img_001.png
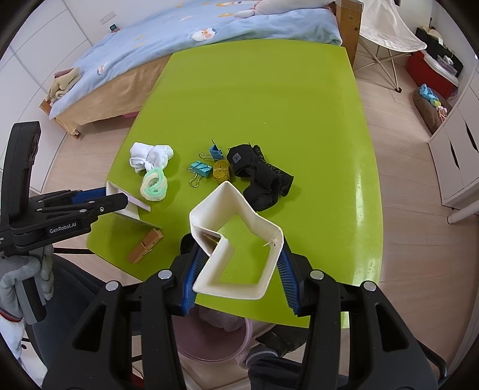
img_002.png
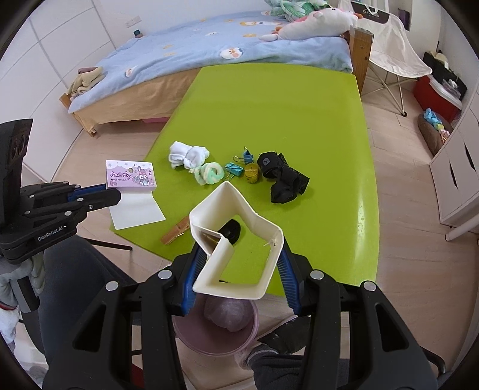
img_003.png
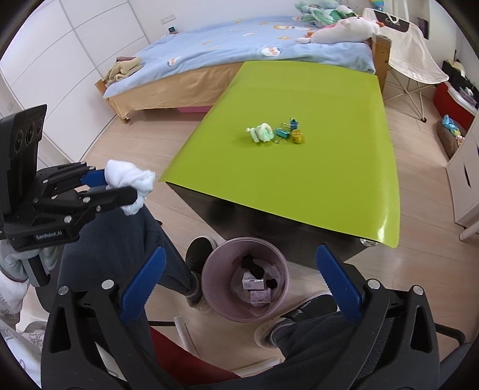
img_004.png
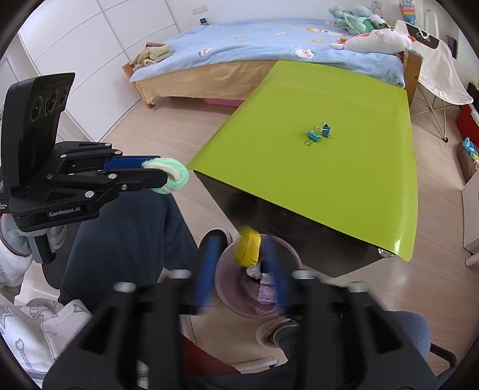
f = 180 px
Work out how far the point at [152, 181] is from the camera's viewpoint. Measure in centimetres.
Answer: Around 14.3 cm.
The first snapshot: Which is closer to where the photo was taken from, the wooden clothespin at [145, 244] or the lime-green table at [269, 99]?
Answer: The wooden clothespin.
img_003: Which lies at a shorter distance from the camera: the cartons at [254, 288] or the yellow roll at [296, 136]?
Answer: The yellow roll.
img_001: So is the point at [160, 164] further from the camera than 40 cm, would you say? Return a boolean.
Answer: False
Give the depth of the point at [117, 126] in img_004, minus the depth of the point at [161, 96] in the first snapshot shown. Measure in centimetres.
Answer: 126.6 cm.
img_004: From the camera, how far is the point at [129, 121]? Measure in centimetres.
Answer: Around 153.1 cm.
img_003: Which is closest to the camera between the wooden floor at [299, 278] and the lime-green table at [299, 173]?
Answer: The lime-green table.
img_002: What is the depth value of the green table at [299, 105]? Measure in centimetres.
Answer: Around 34.9 cm.
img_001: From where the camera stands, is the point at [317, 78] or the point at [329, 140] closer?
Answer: The point at [329, 140].
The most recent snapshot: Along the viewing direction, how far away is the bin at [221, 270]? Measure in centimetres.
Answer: Around 44.3 cm.
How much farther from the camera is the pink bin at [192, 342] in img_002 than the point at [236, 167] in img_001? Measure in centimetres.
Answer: 12.5 cm.
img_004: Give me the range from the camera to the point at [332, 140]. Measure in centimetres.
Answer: Around 32.0 cm.
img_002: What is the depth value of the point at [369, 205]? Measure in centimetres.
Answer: Around 23.5 cm.
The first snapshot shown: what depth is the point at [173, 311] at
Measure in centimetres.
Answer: Around 6.3 cm.
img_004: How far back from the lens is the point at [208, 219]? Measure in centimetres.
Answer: Around 75.0 cm.
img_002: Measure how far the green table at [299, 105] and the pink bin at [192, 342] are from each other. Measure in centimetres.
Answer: Around 60.0 cm.
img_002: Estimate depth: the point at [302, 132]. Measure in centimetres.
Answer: Around 31.2 cm.
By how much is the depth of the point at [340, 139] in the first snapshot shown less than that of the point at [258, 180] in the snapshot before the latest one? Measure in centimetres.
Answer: 7.9 cm.
